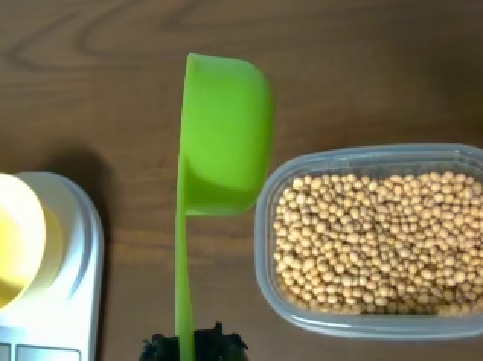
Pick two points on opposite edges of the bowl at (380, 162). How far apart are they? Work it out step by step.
Real size ≈ 12.1 cm
Opposite edges: (396, 145), (396, 338)
Size in pixels = 338 - 145 = 193 px
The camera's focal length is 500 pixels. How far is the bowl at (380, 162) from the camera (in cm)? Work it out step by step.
Distance = focal length · real size / size in pixels = 500 · 12.1 / 193 = 31.3 cm
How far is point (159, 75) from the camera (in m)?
0.488
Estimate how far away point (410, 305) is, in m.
0.309
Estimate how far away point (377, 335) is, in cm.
29.8
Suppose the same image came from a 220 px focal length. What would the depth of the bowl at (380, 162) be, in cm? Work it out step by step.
Distance = focal length · real size / size in pixels = 220 · 12.1 / 193 = 13.8 cm
